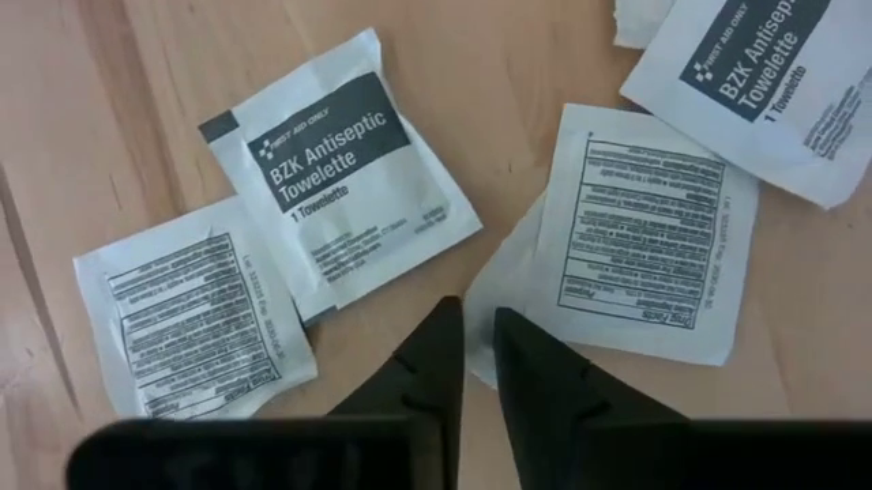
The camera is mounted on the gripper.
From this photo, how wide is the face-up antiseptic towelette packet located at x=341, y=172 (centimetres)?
4.2 cm

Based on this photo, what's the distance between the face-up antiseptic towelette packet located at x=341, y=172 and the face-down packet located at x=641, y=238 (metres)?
0.071 m

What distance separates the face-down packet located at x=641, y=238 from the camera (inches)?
4.0 in

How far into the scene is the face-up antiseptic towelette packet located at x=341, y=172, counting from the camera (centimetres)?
10.2 cm

